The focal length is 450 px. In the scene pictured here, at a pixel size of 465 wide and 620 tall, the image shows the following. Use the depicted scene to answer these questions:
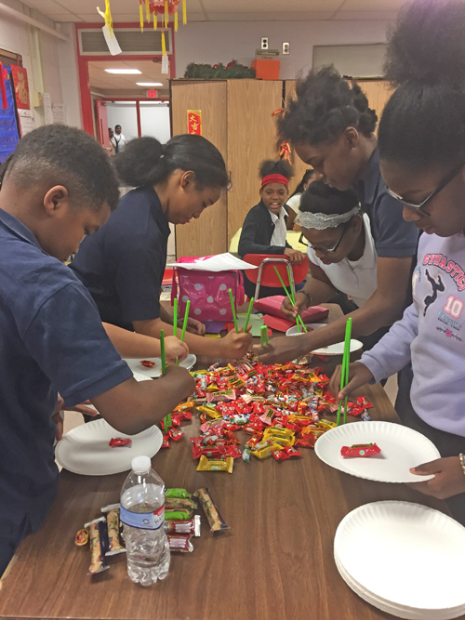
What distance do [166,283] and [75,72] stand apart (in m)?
4.27

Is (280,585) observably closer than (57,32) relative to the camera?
Yes

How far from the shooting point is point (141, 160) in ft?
5.13

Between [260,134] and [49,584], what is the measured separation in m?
5.16

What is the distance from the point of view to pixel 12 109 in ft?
15.5

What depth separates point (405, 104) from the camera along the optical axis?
2.90 feet

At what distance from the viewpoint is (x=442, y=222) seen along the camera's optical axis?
3.09 ft

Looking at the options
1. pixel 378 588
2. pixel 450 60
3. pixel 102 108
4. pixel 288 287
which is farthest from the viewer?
pixel 102 108

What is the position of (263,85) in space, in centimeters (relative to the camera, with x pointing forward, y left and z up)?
(507, -35, 255)

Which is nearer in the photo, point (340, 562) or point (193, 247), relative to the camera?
point (340, 562)

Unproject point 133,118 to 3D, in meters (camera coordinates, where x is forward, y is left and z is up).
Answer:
(14.48, 3.20, 6.20)

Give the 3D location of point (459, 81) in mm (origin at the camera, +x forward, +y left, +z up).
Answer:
(872, -443, 446)

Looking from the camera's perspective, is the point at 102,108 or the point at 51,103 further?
the point at 102,108

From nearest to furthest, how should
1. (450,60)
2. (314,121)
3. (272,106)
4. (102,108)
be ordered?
1. (450,60)
2. (314,121)
3. (272,106)
4. (102,108)

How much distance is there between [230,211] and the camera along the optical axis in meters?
5.44

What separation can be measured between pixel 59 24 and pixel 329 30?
11.3ft

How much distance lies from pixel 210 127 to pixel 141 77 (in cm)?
514

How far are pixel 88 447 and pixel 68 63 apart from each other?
20.7ft

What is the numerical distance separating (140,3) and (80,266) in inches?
61.4

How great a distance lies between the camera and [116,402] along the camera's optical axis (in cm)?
81

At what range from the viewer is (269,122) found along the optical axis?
203 inches

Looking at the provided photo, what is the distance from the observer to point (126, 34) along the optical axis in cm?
574

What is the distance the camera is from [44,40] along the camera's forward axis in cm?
547
